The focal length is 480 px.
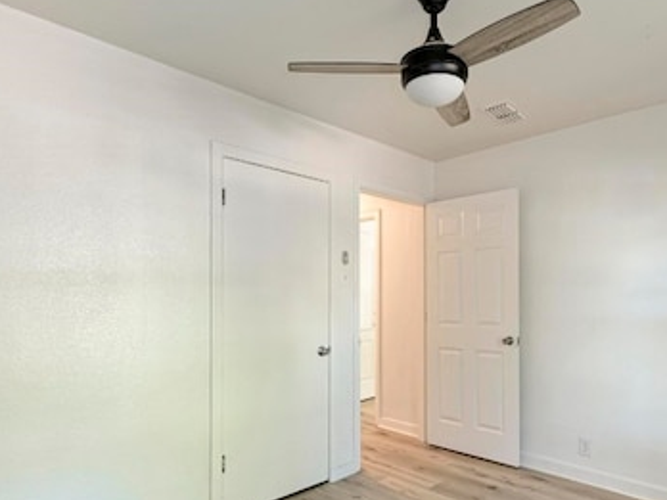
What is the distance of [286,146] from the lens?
124 inches

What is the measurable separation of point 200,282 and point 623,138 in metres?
2.79

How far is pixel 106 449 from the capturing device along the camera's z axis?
230 centimetres

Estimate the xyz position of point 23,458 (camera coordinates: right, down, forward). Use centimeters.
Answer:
(-130, 90, 209)

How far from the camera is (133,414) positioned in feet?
7.85

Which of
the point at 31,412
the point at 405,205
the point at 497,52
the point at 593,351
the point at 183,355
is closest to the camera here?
the point at 497,52

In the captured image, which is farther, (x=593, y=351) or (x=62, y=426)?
(x=593, y=351)

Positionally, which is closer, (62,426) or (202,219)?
(62,426)

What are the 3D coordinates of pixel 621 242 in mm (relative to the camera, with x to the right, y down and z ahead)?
(1892, -44, 2986)

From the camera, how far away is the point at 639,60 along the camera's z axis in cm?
238

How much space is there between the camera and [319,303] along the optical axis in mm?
3248

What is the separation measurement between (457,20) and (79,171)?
1.81 meters

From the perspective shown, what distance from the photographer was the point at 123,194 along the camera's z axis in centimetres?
247

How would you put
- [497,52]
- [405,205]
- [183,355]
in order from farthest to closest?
[405,205] > [183,355] > [497,52]

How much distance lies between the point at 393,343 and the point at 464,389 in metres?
0.88

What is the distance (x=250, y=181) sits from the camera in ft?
9.71

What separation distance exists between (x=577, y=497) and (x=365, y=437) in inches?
74.3

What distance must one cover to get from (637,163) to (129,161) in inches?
117

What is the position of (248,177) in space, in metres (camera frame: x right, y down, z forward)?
(-0.49, -0.41, 2.95)

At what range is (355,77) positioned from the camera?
8.67ft

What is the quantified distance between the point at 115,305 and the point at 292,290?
3.47 feet

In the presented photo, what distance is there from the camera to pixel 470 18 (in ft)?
6.82

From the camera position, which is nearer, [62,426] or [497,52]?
[497,52]
